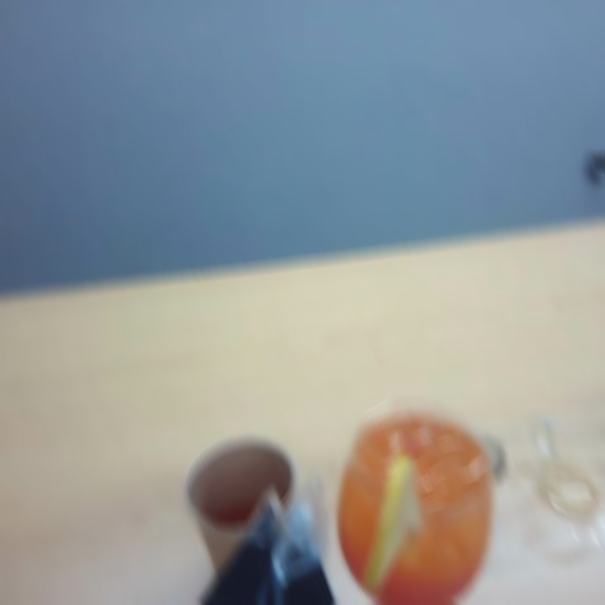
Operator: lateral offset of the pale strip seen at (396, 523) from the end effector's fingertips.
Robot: right: 1.3 inches
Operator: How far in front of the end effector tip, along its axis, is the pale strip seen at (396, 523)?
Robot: roughly 4.0 inches
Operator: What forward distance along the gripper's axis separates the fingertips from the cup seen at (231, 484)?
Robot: roughly 9.4 inches
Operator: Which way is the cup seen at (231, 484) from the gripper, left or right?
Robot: left
